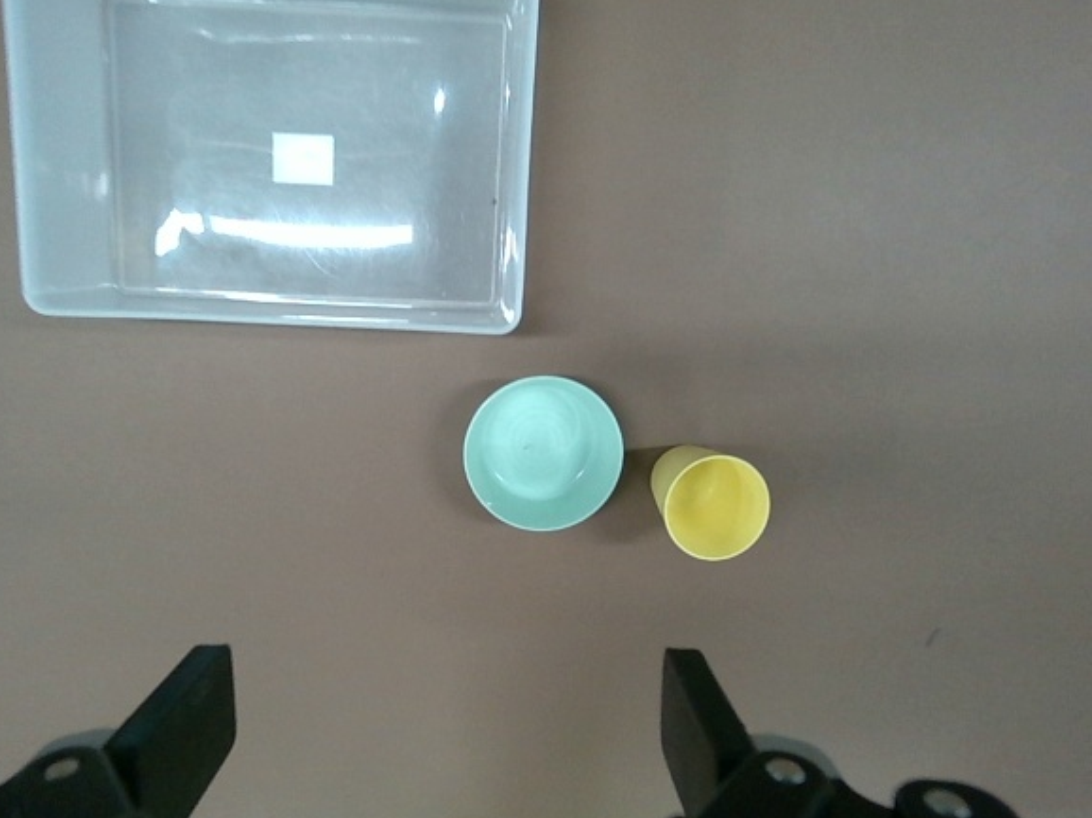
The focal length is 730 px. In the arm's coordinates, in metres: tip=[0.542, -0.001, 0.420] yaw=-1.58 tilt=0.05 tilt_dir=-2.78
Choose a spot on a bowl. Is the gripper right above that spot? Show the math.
Bowl: pixel (543, 452)
Going straight down, the gripper lands at: (470, 428)
Error right in the picture ~ 0.057 m
Error up in the picture ~ -0.026 m
Picture right, in the arm's axes = (cos(yaw), sin(yaw)) = (cos(-1.58), sin(-1.58)) = (-0.009, -1.000)
Picture up, in the arm's axes = (-sin(yaw), cos(yaw)) = (1.000, -0.009)
Move = error right * picture right + error up * picture up = 0.057 * (-0.009, -1.000) + (-0.026) * (1.000, -0.009) = (-0.027, -0.057) m
Goal = tip + move = (0.542, -0.001) + (-0.027, -0.057) = (0.515, -0.058) m
Length of the move = sqrt((-0.027)**2 + (-0.057)**2) = 0.063 m
Lined up (within 0.02 m)? 0.063 >= 0.02, so no
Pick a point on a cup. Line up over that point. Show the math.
Cup: pixel (713, 503)
Going straight down, the gripper lands at: (470, 428)
Error right in the picture ~ 0.188 m
Error up in the picture ~ -0.063 m
Picture right, in the arm's axes = (cos(yaw), sin(yaw)) = (cos(-1.58), sin(-1.58)) = (-0.009, -1.000)
Picture up, in the arm's axes = (-sin(yaw), cos(yaw)) = (1.000, -0.009)
Move = error right * picture right + error up * picture up = 0.188 * (-0.009, -1.000) + (-0.063) * (1.000, -0.009) = (-0.065, -0.187) m
Goal = tip + move = (0.542, -0.001) + (-0.065, -0.187) = (0.477, -0.188) m
Length of the move = sqrt((-0.065)**2 + (-0.187)**2) = 0.198 m
Lined up already (within 0.02 m)? 0.198 >= 0.02, so no
